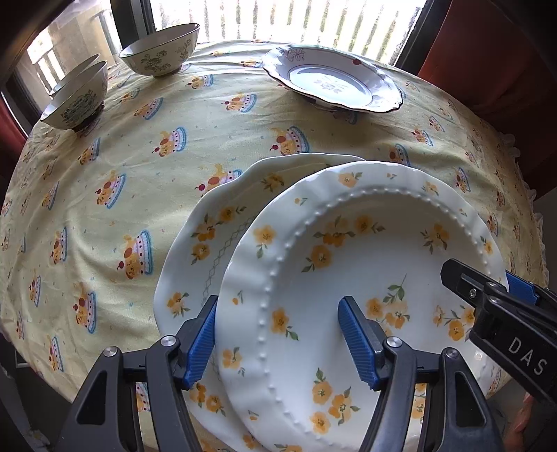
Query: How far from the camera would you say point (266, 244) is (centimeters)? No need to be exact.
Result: 10 cm
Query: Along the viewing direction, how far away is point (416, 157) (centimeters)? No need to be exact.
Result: 19 cm
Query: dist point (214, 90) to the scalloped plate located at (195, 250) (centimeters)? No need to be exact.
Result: 21 cm
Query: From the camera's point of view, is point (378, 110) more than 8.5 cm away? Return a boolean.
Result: true
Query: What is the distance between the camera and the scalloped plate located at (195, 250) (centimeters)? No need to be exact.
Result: 11 cm
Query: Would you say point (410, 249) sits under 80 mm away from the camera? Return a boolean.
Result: false
